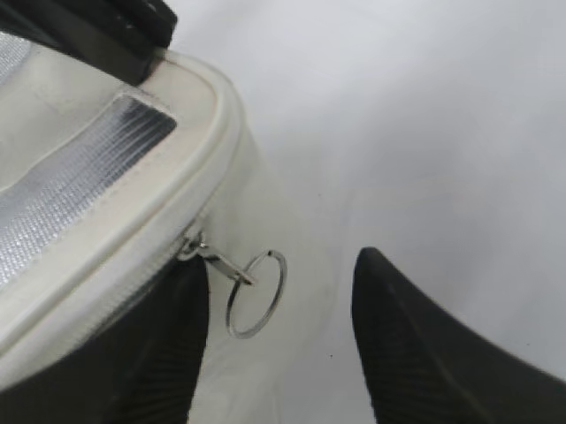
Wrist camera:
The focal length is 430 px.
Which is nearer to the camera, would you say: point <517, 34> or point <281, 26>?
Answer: In the depth comparison of point <517, 34> and point <281, 26>, the closer one is point <517, 34>.
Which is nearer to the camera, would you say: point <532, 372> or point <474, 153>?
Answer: In the depth comparison of point <532, 372> and point <474, 153>, the closer one is point <532, 372>.
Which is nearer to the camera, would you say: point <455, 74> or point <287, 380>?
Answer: In the depth comparison of point <455, 74> and point <287, 380>, the closer one is point <287, 380>.
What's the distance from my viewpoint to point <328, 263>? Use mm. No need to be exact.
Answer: The z-distance from the camera to point <328, 263> is 250 millimeters.
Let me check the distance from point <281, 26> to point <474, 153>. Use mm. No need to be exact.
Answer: Straight-line distance, point <281, 26> to point <474, 153>: 193 millimeters.
